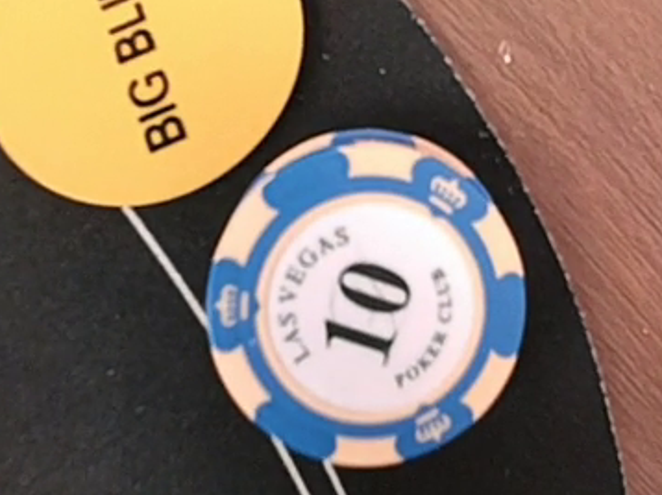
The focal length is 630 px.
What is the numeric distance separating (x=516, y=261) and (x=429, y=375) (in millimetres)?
18

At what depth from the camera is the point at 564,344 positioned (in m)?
0.094

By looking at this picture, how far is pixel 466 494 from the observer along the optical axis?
93 millimetres

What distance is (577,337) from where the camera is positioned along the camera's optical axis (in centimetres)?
9.5

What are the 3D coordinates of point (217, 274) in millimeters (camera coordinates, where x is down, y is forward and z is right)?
(3, 74, -13)

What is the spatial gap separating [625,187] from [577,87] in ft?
0.062

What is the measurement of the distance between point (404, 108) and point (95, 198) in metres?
0.046

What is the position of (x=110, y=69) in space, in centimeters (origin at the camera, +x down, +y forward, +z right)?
(-2.6, 8.5, -3.2)

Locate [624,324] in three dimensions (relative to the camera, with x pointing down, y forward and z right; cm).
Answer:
(1.2, 9.9, 5.0)

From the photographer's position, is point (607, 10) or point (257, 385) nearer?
point (257, 385)

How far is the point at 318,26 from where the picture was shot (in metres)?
0.090

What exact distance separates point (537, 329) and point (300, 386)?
0.134 feet

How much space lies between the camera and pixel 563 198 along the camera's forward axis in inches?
3.82

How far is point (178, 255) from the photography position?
0.090 m

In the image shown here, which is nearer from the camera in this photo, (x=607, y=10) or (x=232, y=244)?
(x=232, y=244)

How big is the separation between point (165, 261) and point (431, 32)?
0.175 ft

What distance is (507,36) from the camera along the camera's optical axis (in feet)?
0.314

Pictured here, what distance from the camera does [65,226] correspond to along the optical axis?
0.288 ft

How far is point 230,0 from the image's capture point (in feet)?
0.280
